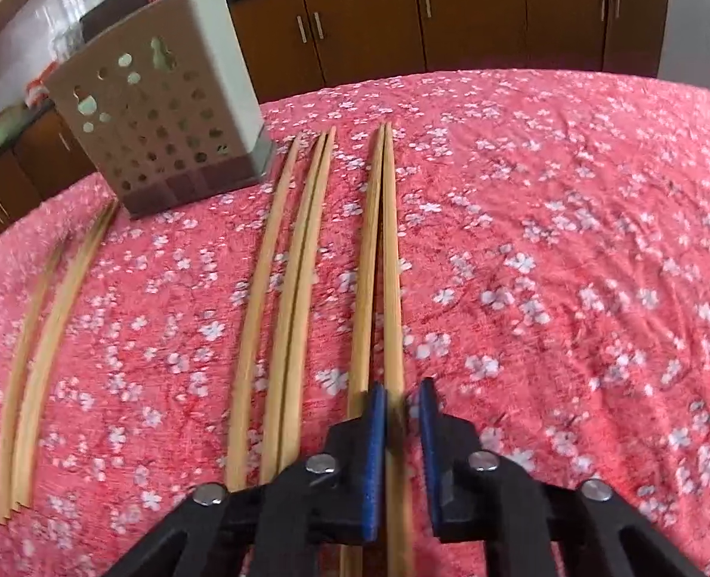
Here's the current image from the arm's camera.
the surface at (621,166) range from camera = 7 in
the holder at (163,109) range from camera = 7 in
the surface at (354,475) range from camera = 3 in
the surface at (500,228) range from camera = 6 in
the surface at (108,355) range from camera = 7 in
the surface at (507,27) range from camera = 40 in
